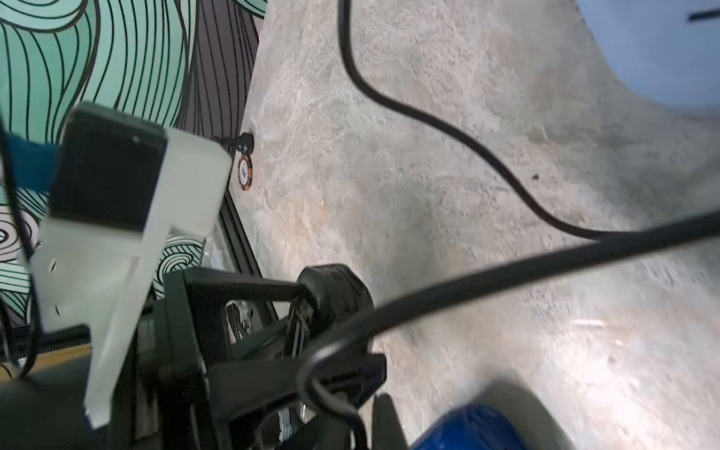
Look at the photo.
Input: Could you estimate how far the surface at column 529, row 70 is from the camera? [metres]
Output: 0.140 metres
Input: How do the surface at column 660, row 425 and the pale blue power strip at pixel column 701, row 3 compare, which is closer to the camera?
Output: the pale blue power strip at pixel column 701, row 3
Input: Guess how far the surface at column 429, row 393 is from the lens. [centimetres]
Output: 20.3 centimetres
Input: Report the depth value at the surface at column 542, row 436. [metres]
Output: 0.153 metres
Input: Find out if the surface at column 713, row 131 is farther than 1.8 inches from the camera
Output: yes
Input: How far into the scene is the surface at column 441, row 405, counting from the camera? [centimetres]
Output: 19.7 centimetres
